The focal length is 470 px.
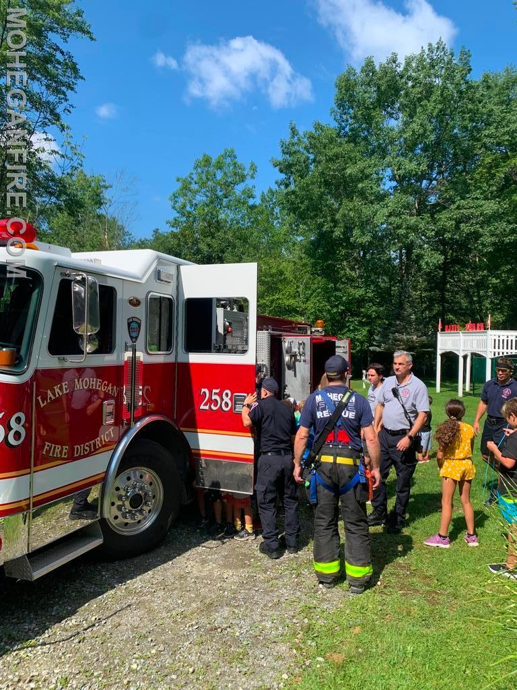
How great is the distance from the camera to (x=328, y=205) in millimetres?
26234

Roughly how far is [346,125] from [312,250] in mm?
7657

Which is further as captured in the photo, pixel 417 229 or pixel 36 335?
pixel 417 229

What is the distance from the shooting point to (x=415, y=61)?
26.0 meters

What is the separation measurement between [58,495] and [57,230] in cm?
3674

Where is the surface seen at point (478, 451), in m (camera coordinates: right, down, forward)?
(4.07, 1.96, 8.76)

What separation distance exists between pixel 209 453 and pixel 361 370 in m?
28.2

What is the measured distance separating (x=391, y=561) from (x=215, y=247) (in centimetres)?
3233

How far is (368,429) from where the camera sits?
158 inches

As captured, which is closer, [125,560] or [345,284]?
[125,560]

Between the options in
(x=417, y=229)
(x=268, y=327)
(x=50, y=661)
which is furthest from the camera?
(x=417, y=229)

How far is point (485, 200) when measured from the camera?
24234mm

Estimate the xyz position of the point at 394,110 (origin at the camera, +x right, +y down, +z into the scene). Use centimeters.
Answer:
(785, -1358, 2747)

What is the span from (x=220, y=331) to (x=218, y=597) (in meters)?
2.46

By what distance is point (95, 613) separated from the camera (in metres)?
3.53

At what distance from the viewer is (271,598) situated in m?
3.83

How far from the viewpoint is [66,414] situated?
360 cm

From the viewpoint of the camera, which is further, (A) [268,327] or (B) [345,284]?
(B) [345,284]

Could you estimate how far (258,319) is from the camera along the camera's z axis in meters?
6.44

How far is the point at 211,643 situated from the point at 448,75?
95.1 ft

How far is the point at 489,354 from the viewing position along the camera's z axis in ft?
53.0

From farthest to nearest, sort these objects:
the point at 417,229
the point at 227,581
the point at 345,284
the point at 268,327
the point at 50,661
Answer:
1. the point at 345,284
2. the point at 417,229
3. the point at 268,327
4. the point at 227,581
5. the point at 50,661

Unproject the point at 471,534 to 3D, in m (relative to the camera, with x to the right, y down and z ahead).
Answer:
(2.11, 1.88, 4.71)
